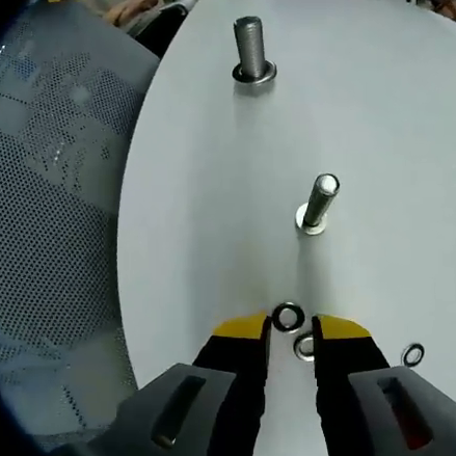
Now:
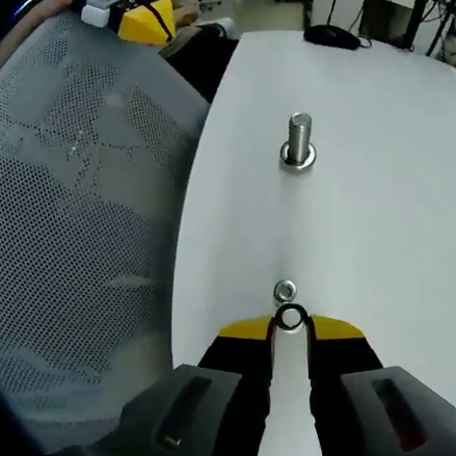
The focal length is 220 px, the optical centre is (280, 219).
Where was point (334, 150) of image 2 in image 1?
[302, 69]
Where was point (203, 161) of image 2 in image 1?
[150, 108]
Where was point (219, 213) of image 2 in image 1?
[165, 155]
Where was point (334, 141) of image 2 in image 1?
[301, 62]
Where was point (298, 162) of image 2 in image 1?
[255, 77]
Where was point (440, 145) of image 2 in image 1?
[428, 68]
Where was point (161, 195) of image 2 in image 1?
[107, 154]
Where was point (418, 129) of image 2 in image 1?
[398, 52]
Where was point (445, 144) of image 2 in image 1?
[432, 67]
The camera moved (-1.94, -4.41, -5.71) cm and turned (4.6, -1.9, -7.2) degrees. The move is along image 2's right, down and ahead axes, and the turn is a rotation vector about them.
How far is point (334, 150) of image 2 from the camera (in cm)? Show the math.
In image 1: (302, 69)
Lens distortion: too large to triangulate
Depth by eye ≈ 23.9 cm
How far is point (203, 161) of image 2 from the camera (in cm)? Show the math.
In image 1: (150, 108)
Lens distortion: too large to triangulate
Depth by eye ≈ 24.0 cm
